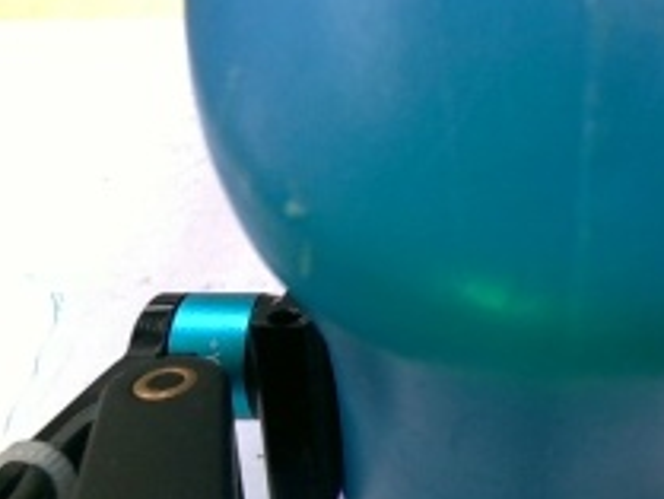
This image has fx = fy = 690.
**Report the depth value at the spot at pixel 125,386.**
0.076 m

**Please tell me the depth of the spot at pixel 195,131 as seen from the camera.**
0.317 m

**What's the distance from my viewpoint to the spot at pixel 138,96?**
0.345 m

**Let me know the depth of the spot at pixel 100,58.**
0.377 m

